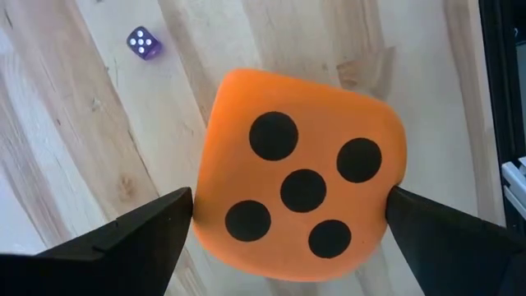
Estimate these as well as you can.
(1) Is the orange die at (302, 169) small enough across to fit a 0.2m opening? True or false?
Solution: True.
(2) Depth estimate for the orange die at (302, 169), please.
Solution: About 9.1cm.
